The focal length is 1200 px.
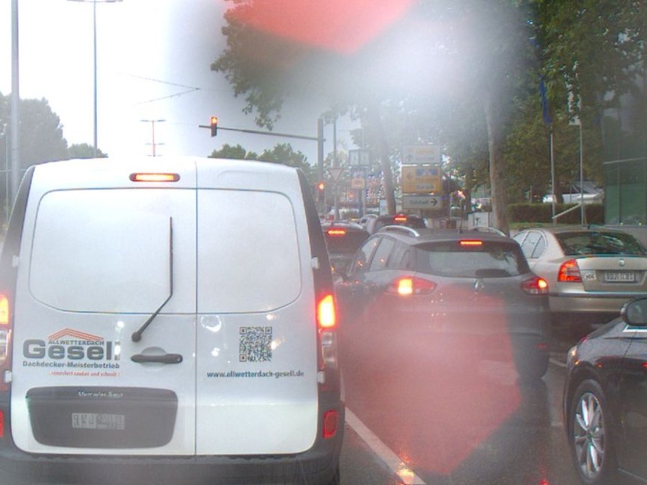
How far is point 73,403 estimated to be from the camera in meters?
5.38

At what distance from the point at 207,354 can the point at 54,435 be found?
2.54 feet

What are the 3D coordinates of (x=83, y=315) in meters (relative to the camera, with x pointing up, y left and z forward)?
(-0.32, 1.08, 5.38)

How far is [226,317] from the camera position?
5470mm

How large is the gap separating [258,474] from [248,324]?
2.11 feet

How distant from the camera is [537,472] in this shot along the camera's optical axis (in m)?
11.5

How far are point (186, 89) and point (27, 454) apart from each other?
5.70ft

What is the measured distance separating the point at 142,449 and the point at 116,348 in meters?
0.45

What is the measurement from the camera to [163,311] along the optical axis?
17.7 feet

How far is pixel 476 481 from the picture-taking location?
1153 cm

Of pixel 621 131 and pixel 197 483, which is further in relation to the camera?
pixel 621 131

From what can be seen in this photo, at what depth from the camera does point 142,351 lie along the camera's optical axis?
5.40m

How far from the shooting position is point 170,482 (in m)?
5.36

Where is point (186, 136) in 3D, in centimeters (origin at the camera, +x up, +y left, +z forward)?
(46, 63, 548)

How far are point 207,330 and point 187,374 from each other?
0.68 feet

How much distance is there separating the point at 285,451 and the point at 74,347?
106 cm

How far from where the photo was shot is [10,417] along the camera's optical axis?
5.37m

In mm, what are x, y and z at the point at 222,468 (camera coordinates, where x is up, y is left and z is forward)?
(-967, 452, 5400)

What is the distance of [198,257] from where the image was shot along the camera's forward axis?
544 centimetres

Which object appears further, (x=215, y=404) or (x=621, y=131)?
(x=621, y=131)
